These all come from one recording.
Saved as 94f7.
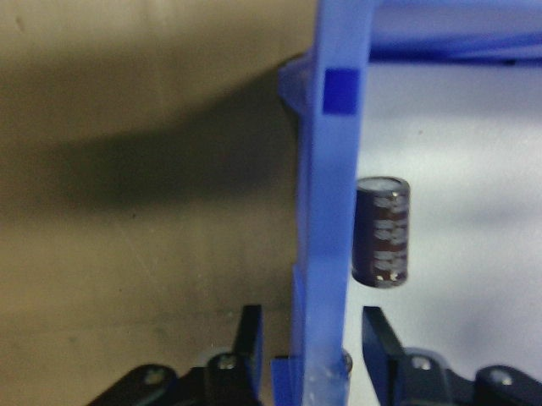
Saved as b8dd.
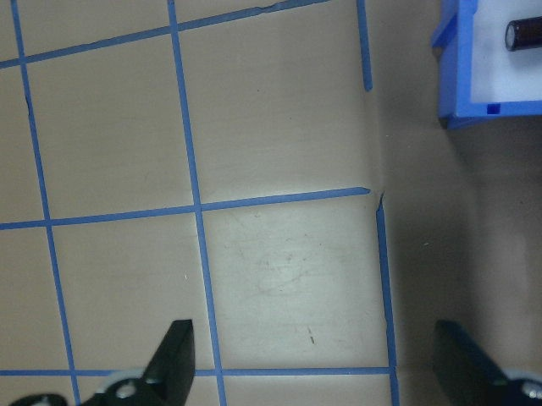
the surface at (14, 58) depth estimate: 577 mm
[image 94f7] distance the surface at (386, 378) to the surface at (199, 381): 52 mm
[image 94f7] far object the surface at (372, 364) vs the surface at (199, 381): the surface at (372, 364)
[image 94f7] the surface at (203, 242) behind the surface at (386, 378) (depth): 113 mm
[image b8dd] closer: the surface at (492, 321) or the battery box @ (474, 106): the battery box @ (474, 106)
